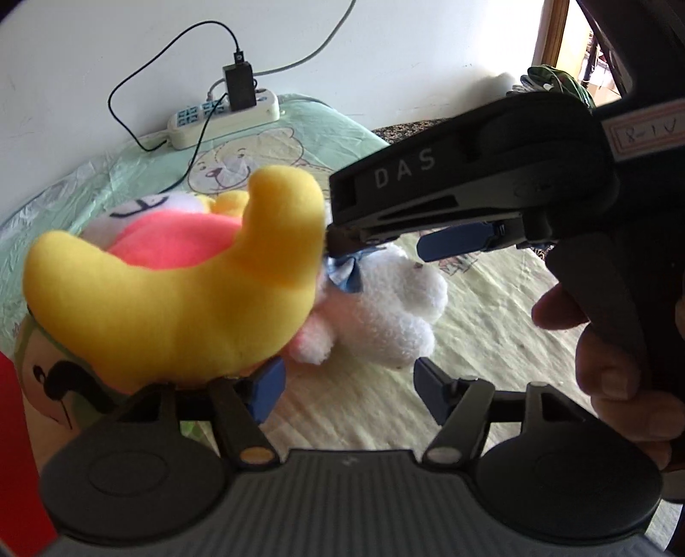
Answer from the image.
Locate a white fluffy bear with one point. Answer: 385,300
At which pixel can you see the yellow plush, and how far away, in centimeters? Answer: 171,309, 9 centimetres
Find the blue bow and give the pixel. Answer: 347,272
